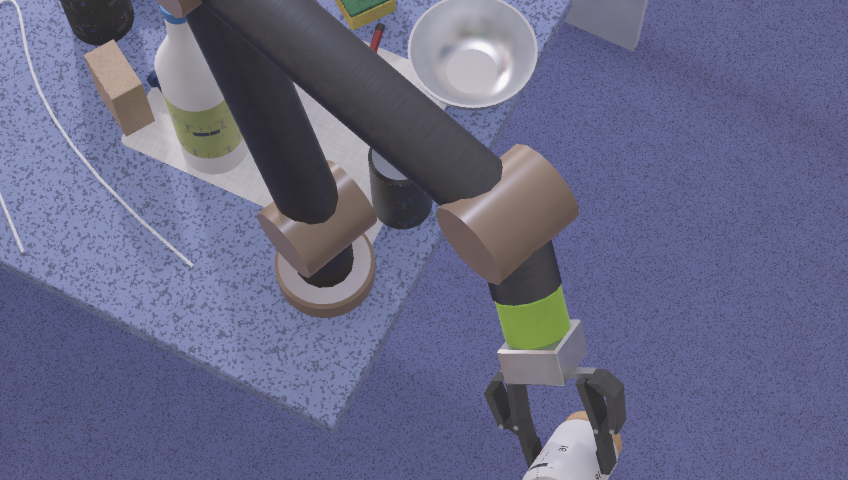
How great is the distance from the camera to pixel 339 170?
158.5 centimetres

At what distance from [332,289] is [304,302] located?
3.2 cm

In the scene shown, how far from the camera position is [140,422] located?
2310 millimetres

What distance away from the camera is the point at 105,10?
1787 mm

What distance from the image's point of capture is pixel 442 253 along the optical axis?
2.41 meters

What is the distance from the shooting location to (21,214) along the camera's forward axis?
177.2cm

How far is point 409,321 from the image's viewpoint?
236.7 cm

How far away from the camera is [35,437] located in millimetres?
2303

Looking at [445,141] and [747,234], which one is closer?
[445,141]

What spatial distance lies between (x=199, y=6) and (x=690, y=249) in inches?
48.75

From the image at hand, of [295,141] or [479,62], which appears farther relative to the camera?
[479,62]

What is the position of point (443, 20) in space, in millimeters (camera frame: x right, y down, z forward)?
(22, -248, 1828)

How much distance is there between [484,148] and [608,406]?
24.7 cm

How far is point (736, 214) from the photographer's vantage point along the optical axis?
242.9 cm

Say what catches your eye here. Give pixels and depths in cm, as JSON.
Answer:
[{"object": "box", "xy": [119, 87], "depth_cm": 173.1}, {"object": "bowl", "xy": [472, 52], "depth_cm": 184.1}]

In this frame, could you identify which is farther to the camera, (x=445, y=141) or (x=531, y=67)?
(x=531, y=67)

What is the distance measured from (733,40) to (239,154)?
105.6cm

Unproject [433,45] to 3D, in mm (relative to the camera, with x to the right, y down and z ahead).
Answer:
(11, -220, 1831)
